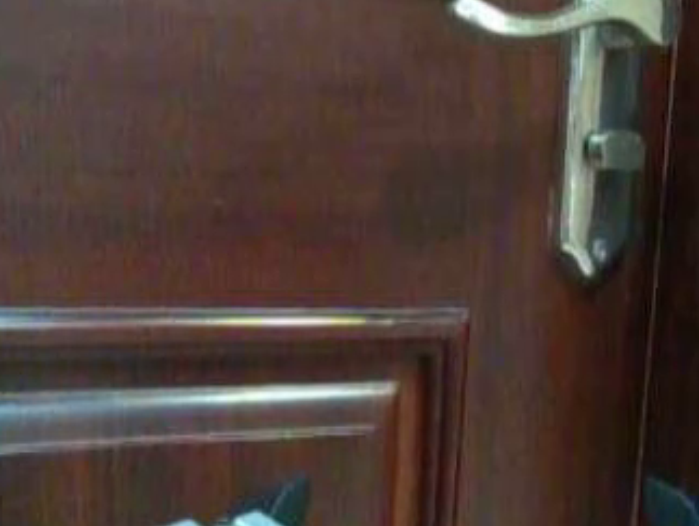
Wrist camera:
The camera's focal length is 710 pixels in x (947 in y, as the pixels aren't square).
From this vantage point, how far off is point (576, 503)? -> 38.5 cm
What's the depth to point (245, 252)? -> 33.1 cm
So how far away from us is point (347, 100) in this picture? -> 33.4 cm
Guess how far point (676, 232) is from the lens. -> 35.8 cm
Give the depth of point (632, 172) relative to the camera. -> 36.1 cm
What's the distance between point (576, 503) and point (78, 416)? -> 25.8 cm
